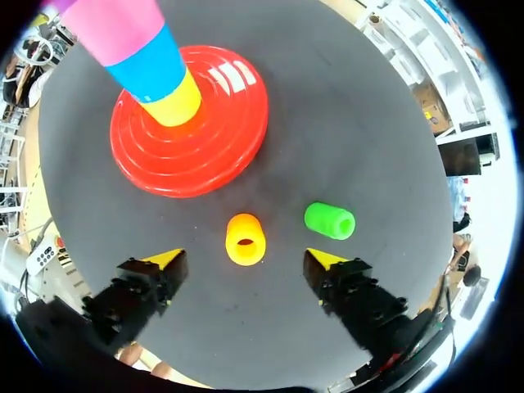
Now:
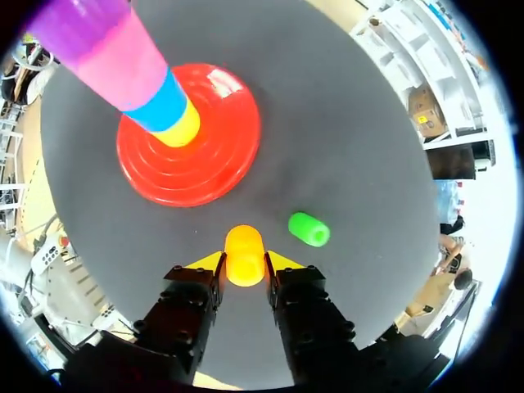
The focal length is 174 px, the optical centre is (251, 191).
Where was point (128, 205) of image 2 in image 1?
[121, 197]
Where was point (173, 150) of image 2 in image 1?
[169, 129]
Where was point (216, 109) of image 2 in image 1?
[219, 87]
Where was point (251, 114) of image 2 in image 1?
[258, 92]
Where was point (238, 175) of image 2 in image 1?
[244, 158]
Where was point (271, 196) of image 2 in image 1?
[282, 184]
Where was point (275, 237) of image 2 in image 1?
[287, 232]
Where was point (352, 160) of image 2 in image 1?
[368, 146]
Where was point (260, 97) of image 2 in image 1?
[267, 79]
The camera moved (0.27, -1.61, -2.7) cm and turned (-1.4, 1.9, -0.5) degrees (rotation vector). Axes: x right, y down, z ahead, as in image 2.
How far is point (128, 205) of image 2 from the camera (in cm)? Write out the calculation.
Match in image 1: (121, 197)
Lens distortion: too large to triangulate
Depth ≈ 18.1 cm
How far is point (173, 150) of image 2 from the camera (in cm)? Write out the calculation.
Match in image 1: (169, 129)
Lens distortion: too large to triangulate
Depth ≈ 16.2 cm
